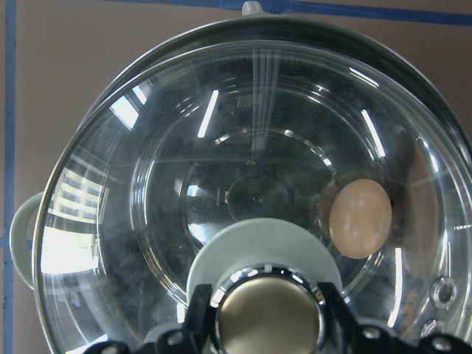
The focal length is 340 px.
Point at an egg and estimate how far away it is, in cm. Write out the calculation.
Location: (361, 209)
Edges: (360, 179), (360, 258)
Apparent size = 258 - 179 = 79 px
True size ~ 5.8 cm
Depth = focal length * true size / apparent size = 340 * 5.8 / 79 = 25.0 cm
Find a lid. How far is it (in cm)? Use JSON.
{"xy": [264, 117], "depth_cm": 24.9}
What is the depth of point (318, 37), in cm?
17.5
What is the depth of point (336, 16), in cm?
29.9
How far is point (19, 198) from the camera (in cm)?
32.7
